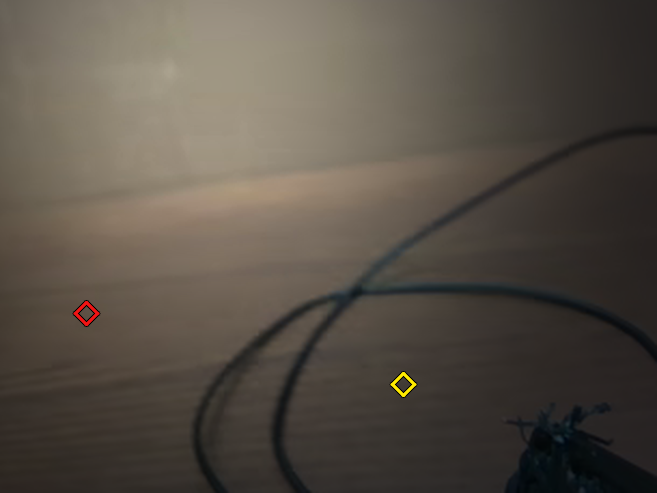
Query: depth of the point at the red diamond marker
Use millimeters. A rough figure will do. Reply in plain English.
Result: From the lens, the point at the red diamond marker is about 474 millimeters away.
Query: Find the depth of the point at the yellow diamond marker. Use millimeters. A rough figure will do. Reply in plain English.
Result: In this image, the depth of the point at the yellow diamond marker is roughly 381 millimeters.
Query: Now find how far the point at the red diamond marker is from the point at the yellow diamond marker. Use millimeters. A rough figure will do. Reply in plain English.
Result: The straight-line distance between the point at the yellow diamond marker and the point at the red diamond marker is 227 millimeters.
